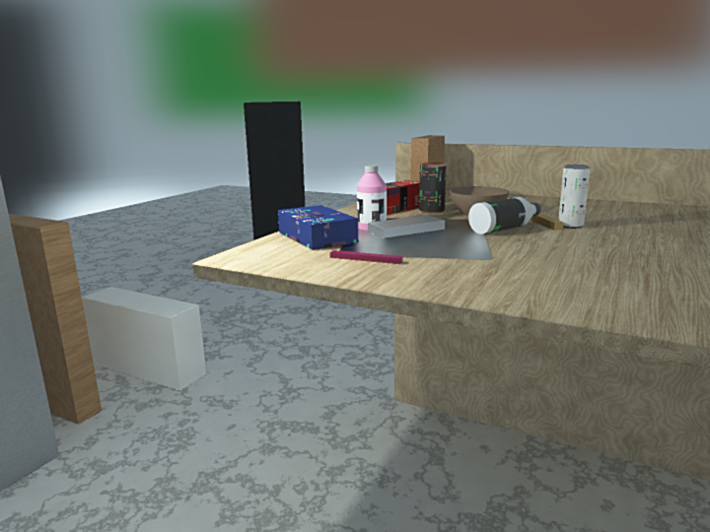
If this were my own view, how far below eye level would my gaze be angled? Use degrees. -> 17 deg
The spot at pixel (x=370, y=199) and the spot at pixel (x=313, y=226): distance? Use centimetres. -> 19.5 cm
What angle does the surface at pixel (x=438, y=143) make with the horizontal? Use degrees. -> 90 deg
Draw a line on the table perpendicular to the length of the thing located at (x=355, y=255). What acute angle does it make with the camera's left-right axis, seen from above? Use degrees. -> 69 deg
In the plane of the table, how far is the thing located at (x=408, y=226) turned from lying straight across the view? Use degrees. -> 27 deg
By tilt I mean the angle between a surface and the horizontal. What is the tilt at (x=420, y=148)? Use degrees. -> 90 deg
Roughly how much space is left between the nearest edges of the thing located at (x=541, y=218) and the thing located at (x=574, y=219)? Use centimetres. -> 0.9 cm
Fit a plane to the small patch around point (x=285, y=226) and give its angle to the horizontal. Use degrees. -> 90 deg
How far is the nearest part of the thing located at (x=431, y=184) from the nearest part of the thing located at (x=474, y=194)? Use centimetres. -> 1.0 cm
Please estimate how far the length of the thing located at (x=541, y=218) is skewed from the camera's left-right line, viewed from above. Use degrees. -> 79 deg
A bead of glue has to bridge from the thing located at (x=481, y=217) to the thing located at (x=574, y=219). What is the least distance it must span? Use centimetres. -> 3.9 cm
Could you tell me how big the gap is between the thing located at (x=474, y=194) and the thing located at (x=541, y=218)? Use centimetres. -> 4.4 cm
